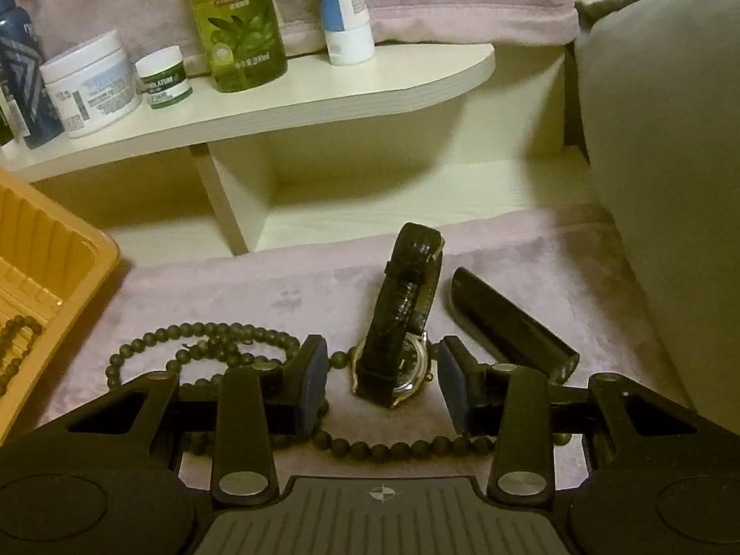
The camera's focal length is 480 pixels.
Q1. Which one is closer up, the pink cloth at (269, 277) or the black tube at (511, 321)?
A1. Looks like the black tube.

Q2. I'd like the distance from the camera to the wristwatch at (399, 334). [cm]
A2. I'd estimate 18.9 cm.

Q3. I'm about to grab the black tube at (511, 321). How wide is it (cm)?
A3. Close to 2.4 cm.

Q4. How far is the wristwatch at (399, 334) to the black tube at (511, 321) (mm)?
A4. Around 53 mm, point to point.

